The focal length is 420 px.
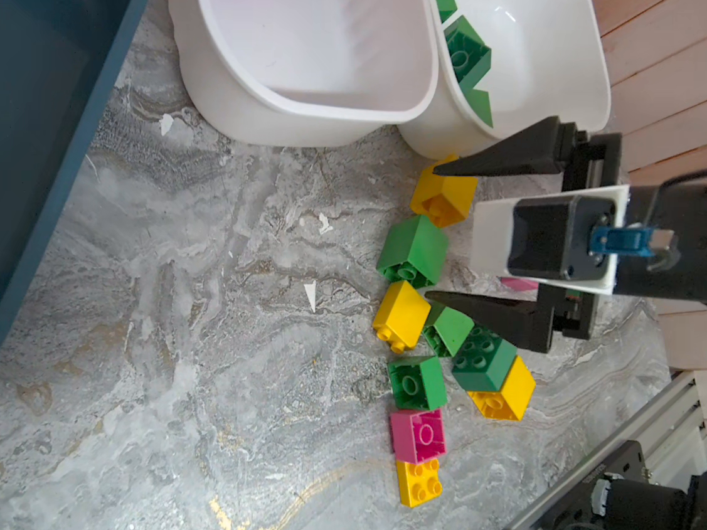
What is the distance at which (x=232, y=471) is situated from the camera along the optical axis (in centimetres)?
22.5

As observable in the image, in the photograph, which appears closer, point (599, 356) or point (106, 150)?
point (106, 150)

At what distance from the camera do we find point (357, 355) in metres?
0.301

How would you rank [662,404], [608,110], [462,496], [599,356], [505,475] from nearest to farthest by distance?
[462,496] < [505,475] < [608,110] < [599,356] < [662,404]

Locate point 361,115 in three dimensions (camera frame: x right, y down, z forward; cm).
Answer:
(0.1, -7.5, 24.8)

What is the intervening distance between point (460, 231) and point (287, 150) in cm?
18.0

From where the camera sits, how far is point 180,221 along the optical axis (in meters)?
0.235

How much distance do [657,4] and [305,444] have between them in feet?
2.370

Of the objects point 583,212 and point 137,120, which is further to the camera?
point 137,120

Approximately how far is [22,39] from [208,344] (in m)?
0.170

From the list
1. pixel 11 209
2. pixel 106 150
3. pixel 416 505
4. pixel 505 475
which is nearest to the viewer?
pixel 11 209

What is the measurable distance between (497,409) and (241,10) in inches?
13.35

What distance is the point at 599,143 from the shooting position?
26.0 centimetres

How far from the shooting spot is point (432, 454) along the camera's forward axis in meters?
0.297

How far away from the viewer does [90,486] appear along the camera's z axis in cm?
17.7

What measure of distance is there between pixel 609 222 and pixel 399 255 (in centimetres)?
12.5

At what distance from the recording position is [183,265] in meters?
0.231

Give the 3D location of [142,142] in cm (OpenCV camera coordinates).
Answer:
(-12.0, -6.4, 22.9)

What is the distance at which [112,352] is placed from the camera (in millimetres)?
197

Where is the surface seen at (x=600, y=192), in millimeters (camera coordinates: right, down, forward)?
(108, -28, 218)

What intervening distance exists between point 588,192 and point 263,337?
7.01 inches

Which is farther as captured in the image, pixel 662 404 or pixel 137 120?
pixel 662 404

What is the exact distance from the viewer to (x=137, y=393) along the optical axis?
7.89 inches
